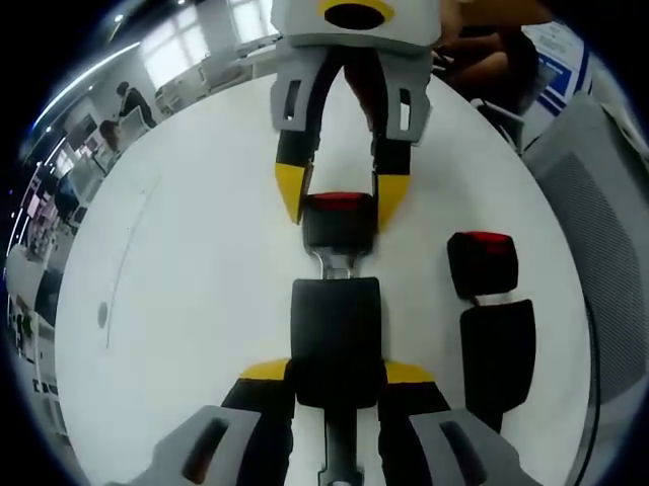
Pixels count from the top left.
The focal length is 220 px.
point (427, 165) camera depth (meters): 0.19
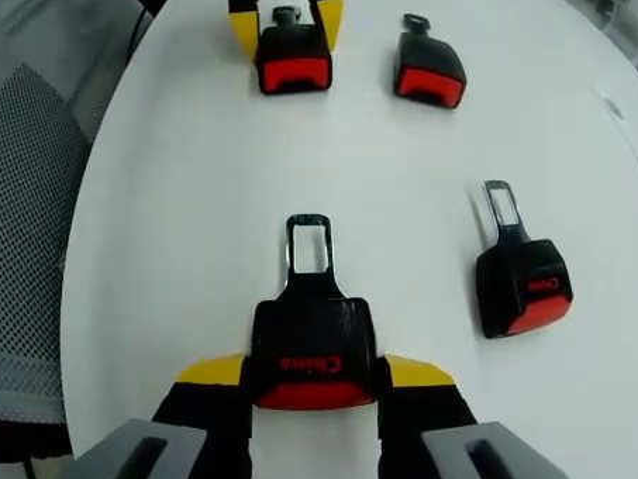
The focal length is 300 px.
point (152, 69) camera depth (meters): 0.22
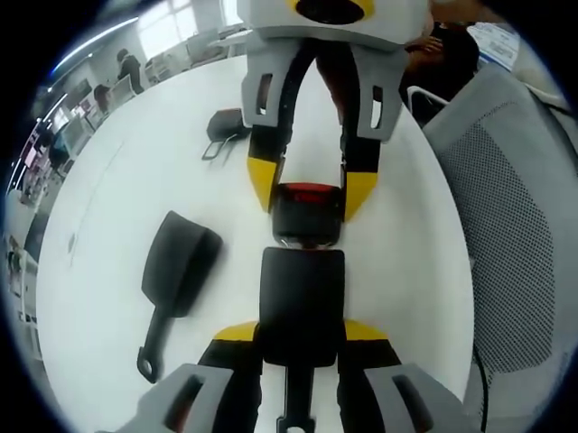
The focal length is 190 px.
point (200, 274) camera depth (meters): 0.13
